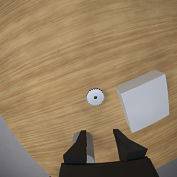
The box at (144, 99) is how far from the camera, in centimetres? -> 20.1 centimetres, roughly.
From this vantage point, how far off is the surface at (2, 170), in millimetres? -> The surface at (2, 170) sits about 1657 millimetres away.
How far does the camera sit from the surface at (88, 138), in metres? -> Roughly 0.247 metres from the viewpoint.
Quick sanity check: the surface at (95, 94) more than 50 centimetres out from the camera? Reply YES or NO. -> NO
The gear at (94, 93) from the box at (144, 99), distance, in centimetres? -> Looks like 9.4 centimetres.
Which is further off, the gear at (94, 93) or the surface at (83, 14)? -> The gear at (94, 93) is the more distant one.
